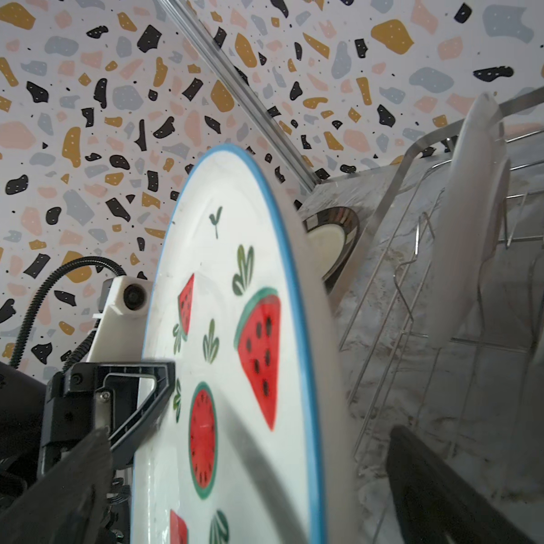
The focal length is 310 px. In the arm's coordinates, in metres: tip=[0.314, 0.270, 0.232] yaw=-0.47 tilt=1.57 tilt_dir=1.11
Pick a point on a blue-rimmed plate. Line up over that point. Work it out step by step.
Blue-rimmed plate: at (245, 461)
Spot straight below the gripper: (248, 445)
Offset right in the image ≈ -0.006 m
Offset up in the image ≈ 0.000 m
Image right, in the arm's axes = (cos(yaw), sin(yaw)) = (cos(-0.47), sin(-0.47)) = (0.892, -0.453)
Image up, in the arm's axes = (-sin(yaw), cos(yaw)) = (0.453, 0.892)
Move = offset right × image right + offset up × image up = -0.006 × (0.892, -0.453) + 0.000 × (0.453, 0.892) = (-0.005, 0.003) m
New position = tip + move = (0.314, 0.270) + (-0.005, 0.003) = (0.309, 0.273) m
Distance to move = √((-0.005)² + 0.003²) = 0.006 m
Lined up before the move (within 0.02 m)? 0.006 < 0.02, so yes
